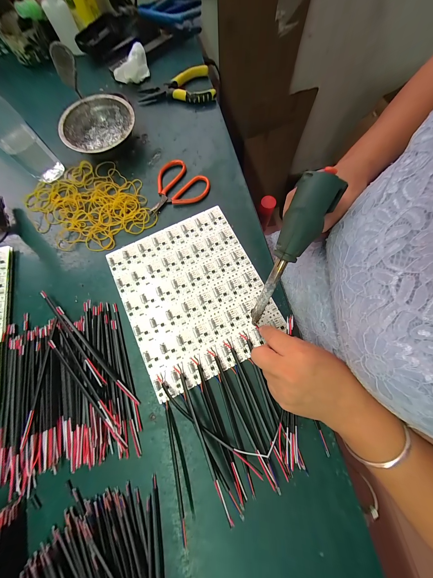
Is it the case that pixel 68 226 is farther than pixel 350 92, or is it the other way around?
pixel 350 92

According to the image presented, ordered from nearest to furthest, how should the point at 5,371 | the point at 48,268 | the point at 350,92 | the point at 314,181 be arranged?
the point at 314,181 < the point at 5,371 < the point at 48,268 < the point at 350,92

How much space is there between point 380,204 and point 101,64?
604mm

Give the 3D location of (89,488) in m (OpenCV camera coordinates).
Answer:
(-0.154, 0.242, 0.232)

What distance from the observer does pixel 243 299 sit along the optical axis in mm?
286

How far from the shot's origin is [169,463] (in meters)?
0.24

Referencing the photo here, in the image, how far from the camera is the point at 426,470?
17.6 centimetres

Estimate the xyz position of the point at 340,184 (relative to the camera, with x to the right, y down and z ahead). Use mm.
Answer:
(115, -96, 176)

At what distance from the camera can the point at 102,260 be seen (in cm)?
30.8

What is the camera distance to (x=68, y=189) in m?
0.34

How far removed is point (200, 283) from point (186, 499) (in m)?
0.27

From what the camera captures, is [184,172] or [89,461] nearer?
[89,461]

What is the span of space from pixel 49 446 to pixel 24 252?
11.27 inches

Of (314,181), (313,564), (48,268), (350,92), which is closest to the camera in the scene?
(314,181)

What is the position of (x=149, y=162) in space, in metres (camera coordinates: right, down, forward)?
(-0.123, -0.231, 0.351)

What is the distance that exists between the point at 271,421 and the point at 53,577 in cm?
28.8

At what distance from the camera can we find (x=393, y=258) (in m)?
0.16

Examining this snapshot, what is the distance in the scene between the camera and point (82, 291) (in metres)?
0.30

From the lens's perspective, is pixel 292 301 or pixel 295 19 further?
pixel 295 19

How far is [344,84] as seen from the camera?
25.93 inches

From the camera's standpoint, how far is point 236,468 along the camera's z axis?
232 mm

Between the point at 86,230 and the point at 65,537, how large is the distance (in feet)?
1.29

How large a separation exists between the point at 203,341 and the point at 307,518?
0.765 feet
